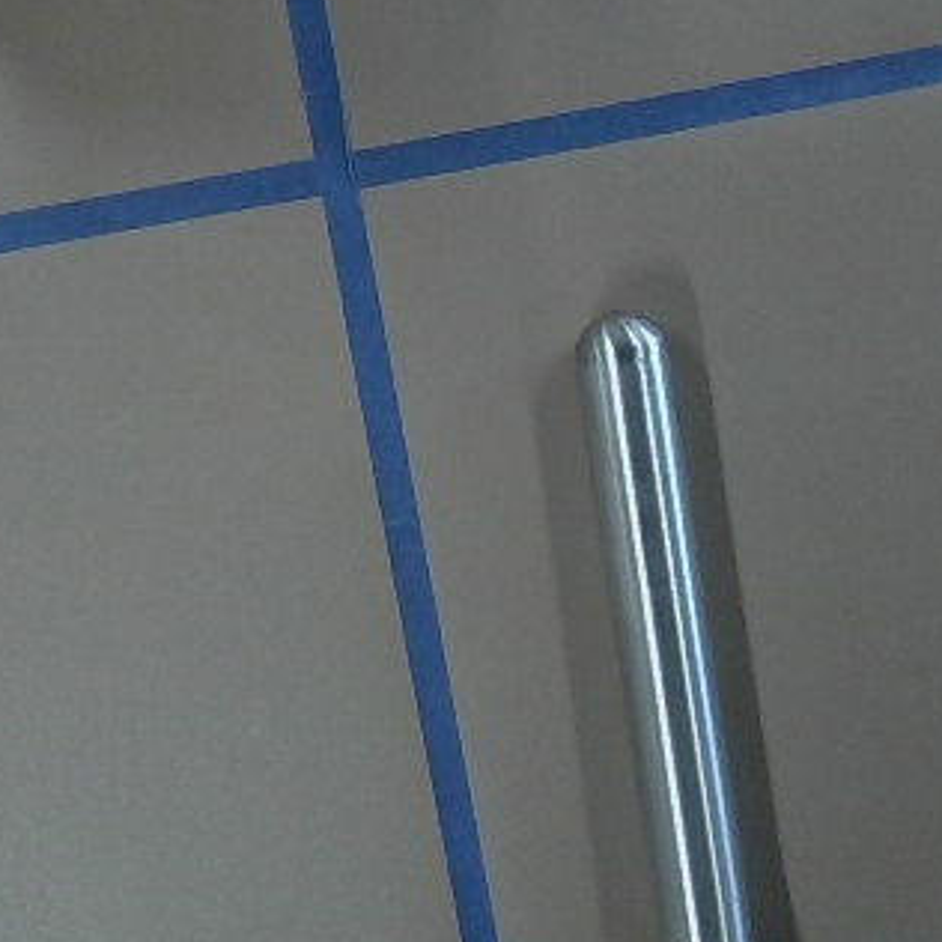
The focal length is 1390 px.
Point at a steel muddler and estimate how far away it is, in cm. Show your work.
Pixel: (681, 734)
Endpoints: (632, 720), (724, 708)
Apparent size = sqrt((724 - 632)^2 + (720 - 708)^2) = 93 px
Actual size: about 2.4 cm
Depth = focal length * actual size / apparent size = 1390 * 2.4 / 93 = 35.9 cm
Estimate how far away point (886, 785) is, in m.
0.377
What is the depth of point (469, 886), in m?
0.378
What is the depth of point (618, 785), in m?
0.376
